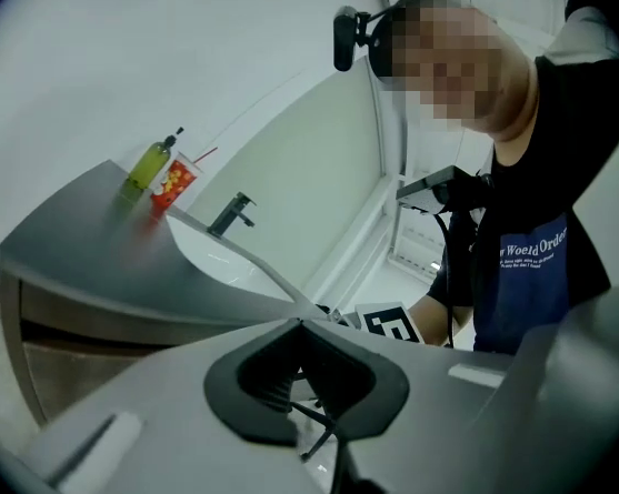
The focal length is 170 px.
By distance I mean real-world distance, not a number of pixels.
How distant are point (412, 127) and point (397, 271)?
365.4 cm

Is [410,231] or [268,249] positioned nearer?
[268,249]

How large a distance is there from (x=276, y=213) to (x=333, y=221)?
2.405 feet

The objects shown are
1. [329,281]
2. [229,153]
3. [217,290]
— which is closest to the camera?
[217,290]

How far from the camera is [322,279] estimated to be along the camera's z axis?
1.757 m

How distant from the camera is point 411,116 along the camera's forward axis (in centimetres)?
120.0

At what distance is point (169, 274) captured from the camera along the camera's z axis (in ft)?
0.497

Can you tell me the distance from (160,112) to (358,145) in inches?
55.40

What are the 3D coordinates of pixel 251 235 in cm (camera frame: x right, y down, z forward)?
(-33.3, -6.3, 93.3)

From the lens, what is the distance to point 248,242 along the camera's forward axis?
0.938m

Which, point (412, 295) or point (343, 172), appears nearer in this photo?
point (343, 172)

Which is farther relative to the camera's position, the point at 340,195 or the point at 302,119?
the point at 340,195

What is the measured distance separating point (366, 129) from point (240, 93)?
123.4 cm

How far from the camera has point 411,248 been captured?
3.549 m

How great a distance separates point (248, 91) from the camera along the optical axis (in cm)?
42.4

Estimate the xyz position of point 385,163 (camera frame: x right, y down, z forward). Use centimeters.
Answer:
(93.3, -100.3, 184.0)

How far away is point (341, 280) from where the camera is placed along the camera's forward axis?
260.6 cm

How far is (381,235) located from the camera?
2719 mm

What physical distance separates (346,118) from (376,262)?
2.970 metres

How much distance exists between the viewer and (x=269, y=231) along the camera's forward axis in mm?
1024

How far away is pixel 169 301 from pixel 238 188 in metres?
0.720

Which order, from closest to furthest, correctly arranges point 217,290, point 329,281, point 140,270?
1. point 140,270
2. point 217,290
3. point 329,281

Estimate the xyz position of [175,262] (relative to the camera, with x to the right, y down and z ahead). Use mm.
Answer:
(-174, 22, 181)
